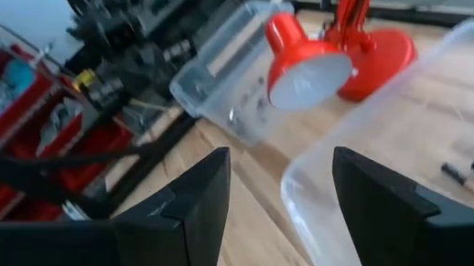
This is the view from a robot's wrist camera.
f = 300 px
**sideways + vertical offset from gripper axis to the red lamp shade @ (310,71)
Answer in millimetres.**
58 millimetres right, 36 millimetres down

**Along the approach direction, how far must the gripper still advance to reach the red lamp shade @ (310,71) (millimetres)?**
283 millimetres

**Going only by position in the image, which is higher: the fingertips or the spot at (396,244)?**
the fingertips

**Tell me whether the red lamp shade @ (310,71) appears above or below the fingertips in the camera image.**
above

